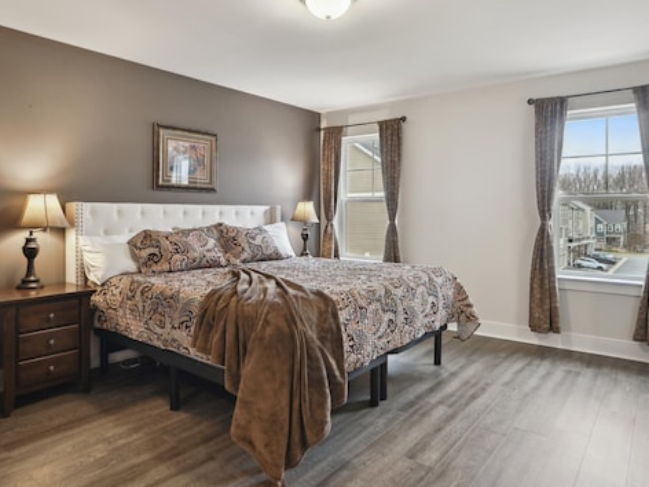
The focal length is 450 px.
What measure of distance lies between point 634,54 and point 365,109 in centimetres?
274

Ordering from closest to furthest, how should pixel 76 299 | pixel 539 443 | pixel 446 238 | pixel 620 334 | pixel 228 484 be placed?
1. pixel 228 484
2. pixel 539 443
3. pixel 76 299
4. pixel 620 334
5. pixel 446 238

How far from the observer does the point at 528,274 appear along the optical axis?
437cm

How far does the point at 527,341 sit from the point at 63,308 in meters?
3.96

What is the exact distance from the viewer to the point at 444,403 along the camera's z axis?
2961 millimetres

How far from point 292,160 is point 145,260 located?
2.58 m

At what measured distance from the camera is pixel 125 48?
360 cm

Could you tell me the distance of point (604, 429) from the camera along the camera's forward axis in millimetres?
2586

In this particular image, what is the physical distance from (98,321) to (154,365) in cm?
69

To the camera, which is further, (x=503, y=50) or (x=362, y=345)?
(x=503, y=50)

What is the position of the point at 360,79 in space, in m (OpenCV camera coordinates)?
(0.36, -1.61, 4.39)

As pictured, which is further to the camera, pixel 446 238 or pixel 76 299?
pixel 446 238

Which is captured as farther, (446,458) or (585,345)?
(585,345)

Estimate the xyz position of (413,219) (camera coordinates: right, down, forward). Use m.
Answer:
(1.01, -0.28, 5.11)

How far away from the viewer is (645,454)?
7.62ft

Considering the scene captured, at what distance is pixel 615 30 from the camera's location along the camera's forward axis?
3181mm

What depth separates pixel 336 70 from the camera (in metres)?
4.15

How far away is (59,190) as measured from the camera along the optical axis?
350 centimetres

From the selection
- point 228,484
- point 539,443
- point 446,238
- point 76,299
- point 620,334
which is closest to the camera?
point 228,484

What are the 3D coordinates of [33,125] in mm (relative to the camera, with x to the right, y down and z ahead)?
(-2142, -869, 3331)

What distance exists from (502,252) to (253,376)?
3282 millimetres

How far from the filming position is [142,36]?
335 centimetres

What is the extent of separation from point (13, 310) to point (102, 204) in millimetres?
1126
